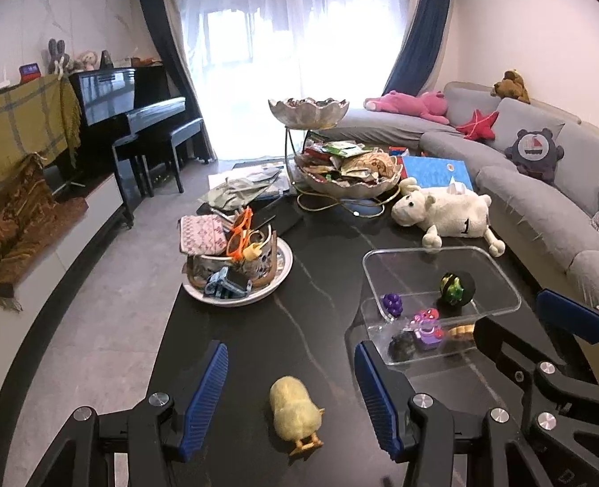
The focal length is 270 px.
camera to the white plate located at (281, 274) distance pls
Tell me briefly.
=> 47.3cm or so.
With the plush sheep located at (445, 215) as zero, what's the depth of the surface at (489, 169)? Answer in a sentence.
=> It's 51.8cm farther away.
Check which of the black-and-green ball located at (457, 288) and the surface at (313, 153) is farther from the camera. Tell me briefly.
=> The surface at (313, 153).
Tell me the distance from the viewpoint to the yellow chick toy located at (295, 410). Answer in a sentence.
=> It's about 23.8cm away.
please estimate depth for the tiered snack stand located at (347, 171)
Answer in a sentence.
=> The depth is 62.9cm.
